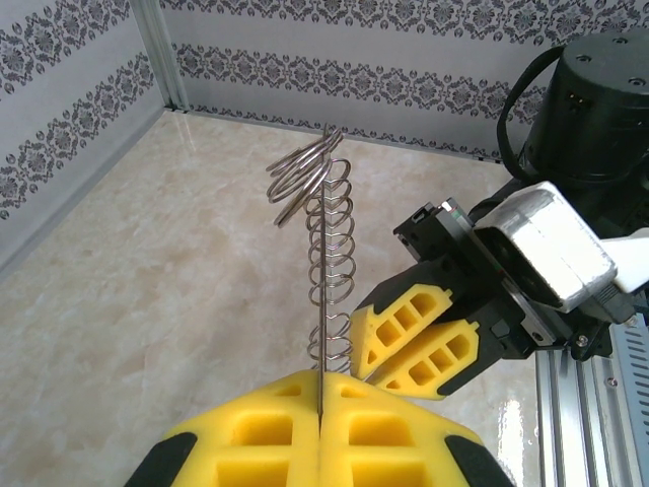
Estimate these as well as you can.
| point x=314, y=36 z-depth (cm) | 70.2 |
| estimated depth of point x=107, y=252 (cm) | 58.4 |
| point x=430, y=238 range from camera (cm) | 22.0 |
